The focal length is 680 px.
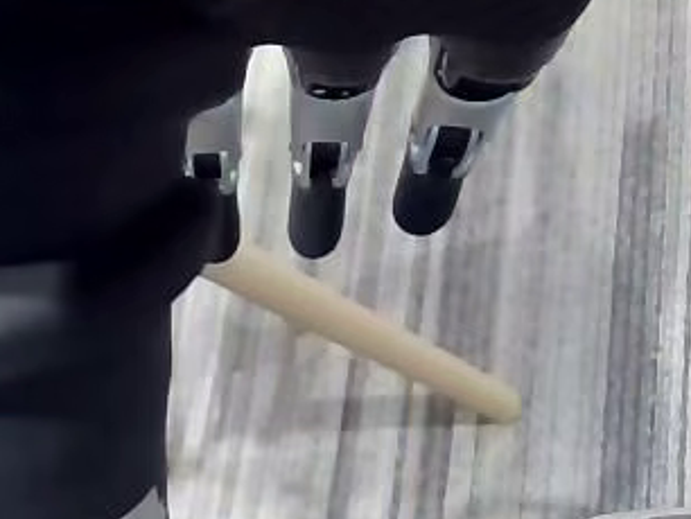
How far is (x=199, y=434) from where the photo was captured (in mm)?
698

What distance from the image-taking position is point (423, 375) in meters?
0.41

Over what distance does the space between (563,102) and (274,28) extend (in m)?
0.51

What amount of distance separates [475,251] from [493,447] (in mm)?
153

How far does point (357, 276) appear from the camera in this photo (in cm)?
61.9

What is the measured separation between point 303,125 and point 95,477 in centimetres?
12.6

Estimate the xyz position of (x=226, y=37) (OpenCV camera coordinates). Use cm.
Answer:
(-1.0, -1.8, 5.9)

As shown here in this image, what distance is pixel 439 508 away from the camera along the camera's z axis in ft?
1.54

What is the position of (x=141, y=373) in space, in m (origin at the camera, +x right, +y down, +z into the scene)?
(-0.015, 0.009, 0.050)

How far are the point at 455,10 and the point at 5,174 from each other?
0.185ft

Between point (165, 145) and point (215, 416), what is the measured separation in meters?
0.67

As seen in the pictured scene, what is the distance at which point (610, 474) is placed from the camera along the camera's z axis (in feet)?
1.35

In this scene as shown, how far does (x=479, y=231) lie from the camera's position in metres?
0.55

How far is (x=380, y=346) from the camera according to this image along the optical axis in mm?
383

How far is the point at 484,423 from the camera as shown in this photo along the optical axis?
47.9 cm

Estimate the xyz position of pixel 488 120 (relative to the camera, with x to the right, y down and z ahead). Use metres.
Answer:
(0.027, -0.026, 0.150)

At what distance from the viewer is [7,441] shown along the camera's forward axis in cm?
4.3

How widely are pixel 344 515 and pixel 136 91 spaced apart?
0.52m
